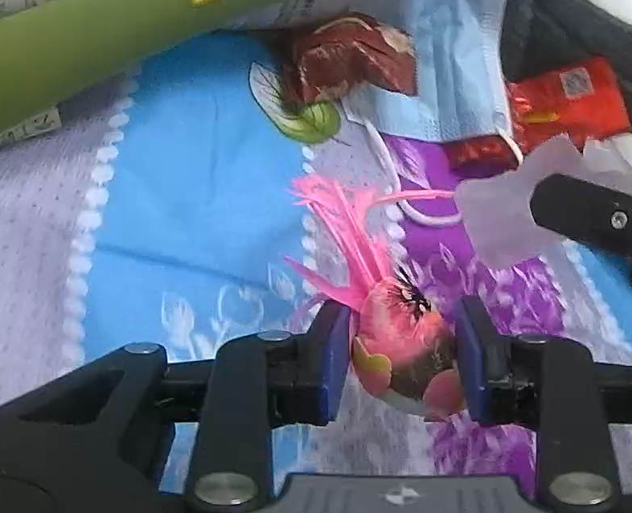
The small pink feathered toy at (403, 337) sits 14.1 cm from the camera.
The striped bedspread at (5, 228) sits 17.4 cm from the camera.
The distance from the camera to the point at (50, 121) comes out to 20.0 cm.
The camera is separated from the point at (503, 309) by 23.9 cm.
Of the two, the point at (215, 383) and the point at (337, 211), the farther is the point at (337, 211).
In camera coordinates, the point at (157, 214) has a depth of 20.4 cm.
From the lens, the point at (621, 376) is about 9.1 cm away.
